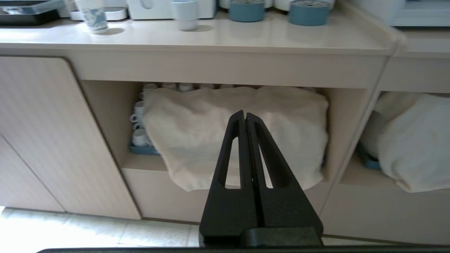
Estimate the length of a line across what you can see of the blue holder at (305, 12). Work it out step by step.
True size ≈ 11.5 cm
Endpoints: (289, 12), (328, 14)
Size in the image = √((328 - 289)² + (14 - 12)²) = 39 px
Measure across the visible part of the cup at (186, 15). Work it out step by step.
True size ≈ 7.2 cm
Endpoints: (172, 15), (198, 15)
Size in the image = 198 - 172 = 26 px
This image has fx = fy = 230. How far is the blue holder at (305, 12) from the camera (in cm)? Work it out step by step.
Distance from the camera = focal length · true size / size in the image = 230 · 11.5 / 39 = 67.8 cm
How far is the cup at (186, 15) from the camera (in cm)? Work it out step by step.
Distance from the camera = focal length · true size / size in the image = 230 · 7.2 / 26 = 63.7 cm
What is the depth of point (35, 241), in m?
1.117
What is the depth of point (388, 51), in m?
0.520
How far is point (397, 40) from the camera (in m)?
0.506
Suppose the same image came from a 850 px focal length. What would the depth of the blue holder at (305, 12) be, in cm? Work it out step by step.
Distance from the camera = focal length · true size / size in the image = 850 · 11.5 / 39 = 250.6 cm
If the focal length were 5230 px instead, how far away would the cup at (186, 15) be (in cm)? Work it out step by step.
Distance from the camera = focal length · true size / size in the image = 5230 · 7.2 / 26 = 1448.3 cm
